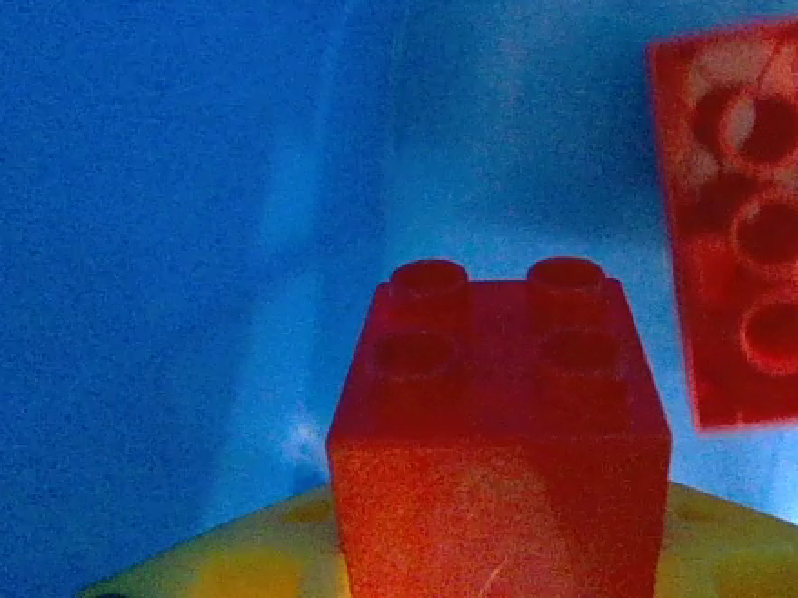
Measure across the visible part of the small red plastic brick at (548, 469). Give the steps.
Real size ~ 3.1 cm
Edge pixels: (331, 469), (666, 469)
Apparent size = 666 - 331 = 335 px
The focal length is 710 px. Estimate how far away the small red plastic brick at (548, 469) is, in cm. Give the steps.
Depth = focal length * real size / apparent size = 710 * 3.1 / 335 = 6.6 cm
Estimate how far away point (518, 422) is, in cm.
6.5
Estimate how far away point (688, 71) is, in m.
0.112
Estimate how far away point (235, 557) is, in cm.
7.0
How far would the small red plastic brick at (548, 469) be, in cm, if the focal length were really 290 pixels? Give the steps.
Depth = focal length * real size / apparent size = 290 * 3.1 / 335 = 2.7 cm
